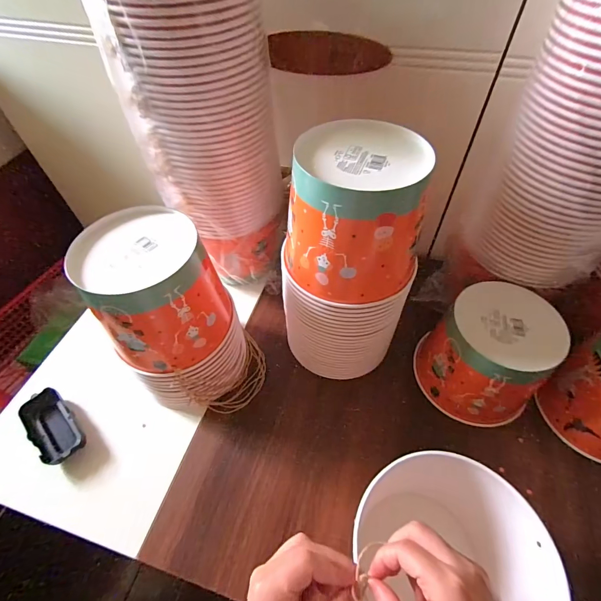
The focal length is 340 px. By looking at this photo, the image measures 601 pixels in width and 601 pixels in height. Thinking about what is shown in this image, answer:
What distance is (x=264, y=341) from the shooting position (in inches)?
22.39

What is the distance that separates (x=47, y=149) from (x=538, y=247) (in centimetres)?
113.7

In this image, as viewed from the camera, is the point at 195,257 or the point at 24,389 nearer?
the point at 195,257

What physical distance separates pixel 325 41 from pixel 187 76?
20.6 cm

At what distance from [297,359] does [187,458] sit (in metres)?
0.204

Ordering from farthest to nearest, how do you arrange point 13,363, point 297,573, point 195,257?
1. point 13,363
2. point 195,257
3. point 297,573

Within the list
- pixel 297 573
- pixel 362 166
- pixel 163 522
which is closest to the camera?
pixel 297 573

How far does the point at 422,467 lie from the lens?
1.454 ft

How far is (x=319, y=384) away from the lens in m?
0.517

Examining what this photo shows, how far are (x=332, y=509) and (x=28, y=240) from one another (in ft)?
3.415

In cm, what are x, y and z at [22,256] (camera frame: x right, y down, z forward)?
(-76.3, -12.1, 94.5)

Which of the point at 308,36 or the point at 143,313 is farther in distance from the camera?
the point at 308,36

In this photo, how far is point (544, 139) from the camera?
1.163 feet

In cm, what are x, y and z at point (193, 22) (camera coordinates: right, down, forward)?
(-9.9, -25.7, 31.8)

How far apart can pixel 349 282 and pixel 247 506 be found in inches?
11.93

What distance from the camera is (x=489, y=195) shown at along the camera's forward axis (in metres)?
0.452

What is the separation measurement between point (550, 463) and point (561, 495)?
36 mm

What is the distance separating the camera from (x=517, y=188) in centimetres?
41.6

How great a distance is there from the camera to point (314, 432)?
0.478m

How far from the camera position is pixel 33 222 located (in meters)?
0.954

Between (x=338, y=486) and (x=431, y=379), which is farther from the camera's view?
(x=431, y=379)

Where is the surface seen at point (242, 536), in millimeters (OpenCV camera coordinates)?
(-69, 277, 405)

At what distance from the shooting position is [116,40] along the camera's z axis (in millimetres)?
335
